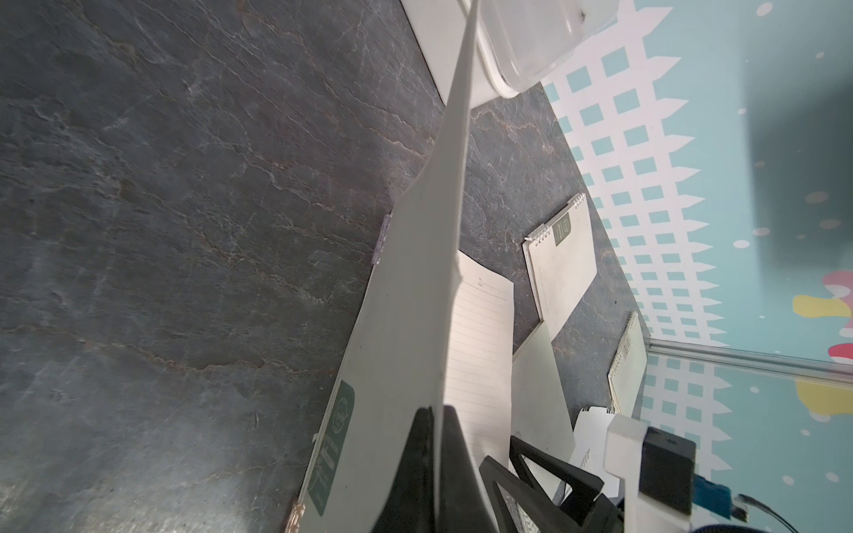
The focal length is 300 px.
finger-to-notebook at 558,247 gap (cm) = 41
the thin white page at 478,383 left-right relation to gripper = right
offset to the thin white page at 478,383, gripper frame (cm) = 5 right, 17 down and 17 forward
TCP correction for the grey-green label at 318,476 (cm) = 8 left and 13 down
